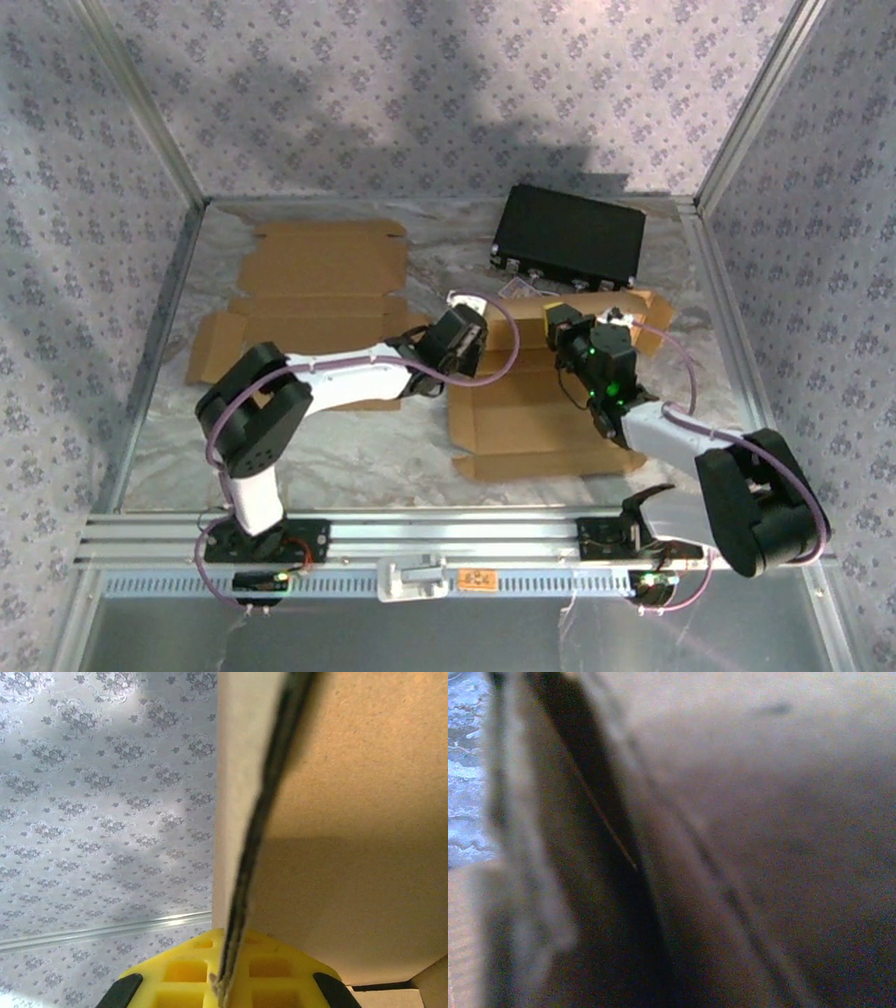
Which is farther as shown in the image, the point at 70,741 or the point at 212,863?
the point at 212,863

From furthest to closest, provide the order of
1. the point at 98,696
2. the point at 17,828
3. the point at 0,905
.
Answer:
1. the point at 0,905
2. the point at 17,828
3. the point at 98,696

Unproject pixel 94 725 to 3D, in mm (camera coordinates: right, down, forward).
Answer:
(-211, -187, 439)

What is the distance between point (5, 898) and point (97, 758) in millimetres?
500

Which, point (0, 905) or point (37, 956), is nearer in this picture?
point (0, 905)

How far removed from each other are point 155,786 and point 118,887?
355mm

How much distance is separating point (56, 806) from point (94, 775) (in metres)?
0.111

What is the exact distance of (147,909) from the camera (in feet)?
2.849

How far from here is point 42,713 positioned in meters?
0.413

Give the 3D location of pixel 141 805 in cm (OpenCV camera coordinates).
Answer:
(-17.5, -7.2, 57.3)

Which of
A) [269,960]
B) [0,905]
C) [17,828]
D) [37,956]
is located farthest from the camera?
[37,956]

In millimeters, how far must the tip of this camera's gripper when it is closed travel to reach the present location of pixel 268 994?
35

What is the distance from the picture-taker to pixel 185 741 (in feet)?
1.606

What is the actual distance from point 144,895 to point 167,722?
20.62 inches

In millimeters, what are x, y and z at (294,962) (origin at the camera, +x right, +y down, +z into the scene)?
(17, 31, 69)

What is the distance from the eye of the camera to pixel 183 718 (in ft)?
1.508

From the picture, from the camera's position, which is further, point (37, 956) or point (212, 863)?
point (37, 956)

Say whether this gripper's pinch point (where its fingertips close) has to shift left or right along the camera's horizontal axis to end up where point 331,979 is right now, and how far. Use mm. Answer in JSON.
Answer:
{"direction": "right", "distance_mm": 23}

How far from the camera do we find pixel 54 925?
831mm

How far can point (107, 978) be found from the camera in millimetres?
795

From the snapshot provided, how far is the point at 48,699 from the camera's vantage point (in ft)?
1.315

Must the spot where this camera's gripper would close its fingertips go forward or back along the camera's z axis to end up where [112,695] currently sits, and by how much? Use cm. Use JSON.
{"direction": "forward", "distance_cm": 32.0}

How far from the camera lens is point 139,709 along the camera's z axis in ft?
1.429

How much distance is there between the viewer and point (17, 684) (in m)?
0.381

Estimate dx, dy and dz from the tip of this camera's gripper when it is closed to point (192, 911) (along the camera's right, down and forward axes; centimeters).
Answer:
(-11.1, 20.6, 83.8)

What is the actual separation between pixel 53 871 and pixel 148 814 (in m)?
0.289

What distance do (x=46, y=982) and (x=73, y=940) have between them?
12.5 centimetres
